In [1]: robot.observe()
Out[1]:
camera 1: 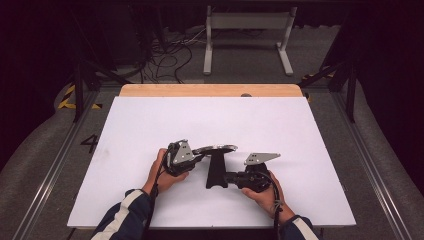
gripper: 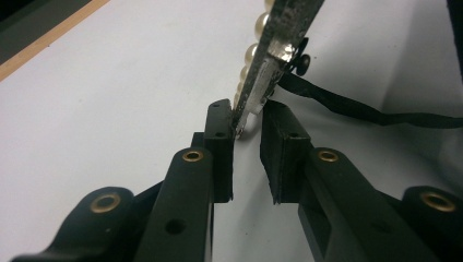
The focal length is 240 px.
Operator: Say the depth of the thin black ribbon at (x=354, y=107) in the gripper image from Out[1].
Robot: roughly 14.7 centimetres
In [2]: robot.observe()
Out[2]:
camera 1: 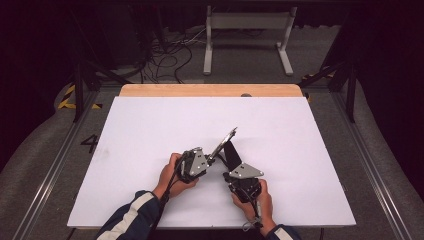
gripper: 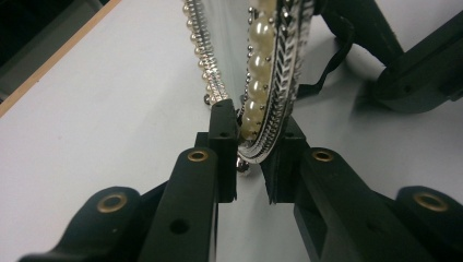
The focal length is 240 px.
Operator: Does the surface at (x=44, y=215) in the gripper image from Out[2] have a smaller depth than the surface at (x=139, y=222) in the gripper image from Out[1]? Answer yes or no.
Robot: no
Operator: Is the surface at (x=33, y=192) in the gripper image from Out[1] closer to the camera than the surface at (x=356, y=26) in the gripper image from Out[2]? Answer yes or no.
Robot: no
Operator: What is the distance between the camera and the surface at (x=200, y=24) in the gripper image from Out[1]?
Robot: roughly 25.2 centimetres
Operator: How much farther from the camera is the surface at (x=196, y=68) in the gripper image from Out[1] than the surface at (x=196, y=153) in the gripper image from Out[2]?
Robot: 12.5 centimetres
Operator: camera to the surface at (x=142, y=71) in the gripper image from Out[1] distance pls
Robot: roughly 21.8 centimetres
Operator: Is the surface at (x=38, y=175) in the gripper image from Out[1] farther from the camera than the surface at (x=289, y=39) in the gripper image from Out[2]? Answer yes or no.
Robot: yes
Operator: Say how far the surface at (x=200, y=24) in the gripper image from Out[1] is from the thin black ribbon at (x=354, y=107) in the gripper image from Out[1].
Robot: roughly 18.2 centimetres
